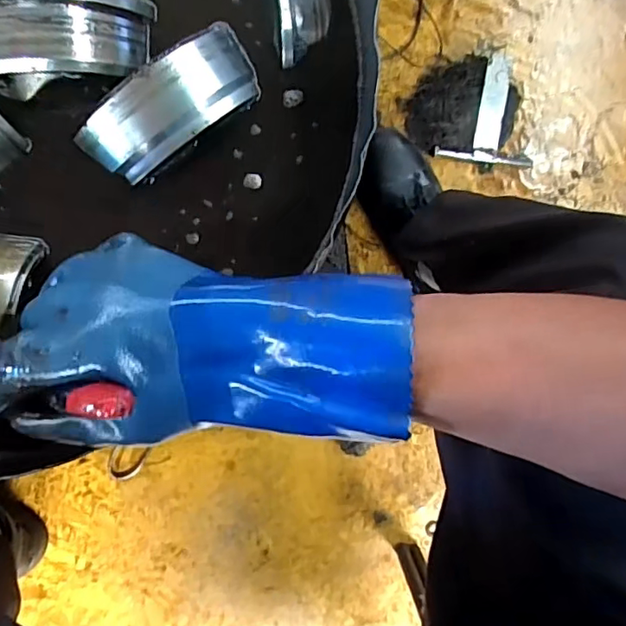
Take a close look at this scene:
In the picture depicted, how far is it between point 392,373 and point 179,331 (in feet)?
0.33

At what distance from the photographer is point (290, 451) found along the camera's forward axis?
79.9 cm

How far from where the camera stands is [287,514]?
31.44 inches

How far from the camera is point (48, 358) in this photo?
260 millimetres

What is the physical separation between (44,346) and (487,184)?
2.318ft

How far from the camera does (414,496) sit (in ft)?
2.68

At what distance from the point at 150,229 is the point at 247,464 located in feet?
1.52

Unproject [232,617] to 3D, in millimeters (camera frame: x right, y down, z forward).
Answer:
(-114, 429, 791)

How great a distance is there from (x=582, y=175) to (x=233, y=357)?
755 millimetres

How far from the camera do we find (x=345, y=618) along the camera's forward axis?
0.81m

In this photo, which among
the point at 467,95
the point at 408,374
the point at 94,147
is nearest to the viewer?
the point at 408,374

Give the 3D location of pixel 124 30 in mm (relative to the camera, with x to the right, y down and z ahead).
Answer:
(-141, -212, 422)

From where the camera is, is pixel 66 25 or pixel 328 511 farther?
pixel 328 511

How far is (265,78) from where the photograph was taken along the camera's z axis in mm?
424

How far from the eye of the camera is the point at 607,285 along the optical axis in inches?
11.99

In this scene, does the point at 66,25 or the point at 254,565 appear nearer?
the point at 66,25

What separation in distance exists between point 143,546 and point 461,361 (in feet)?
2.21

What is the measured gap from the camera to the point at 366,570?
0.82 m

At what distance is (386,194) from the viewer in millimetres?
755

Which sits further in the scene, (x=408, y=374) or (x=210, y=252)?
(x=210, y=252)

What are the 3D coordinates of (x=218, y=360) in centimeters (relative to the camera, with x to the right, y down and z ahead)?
(-4.5, 2.3, 26.5)

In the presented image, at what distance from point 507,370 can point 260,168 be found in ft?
0.83

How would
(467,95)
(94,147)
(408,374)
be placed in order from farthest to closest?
(467,95)
(94,147)
(408,374)
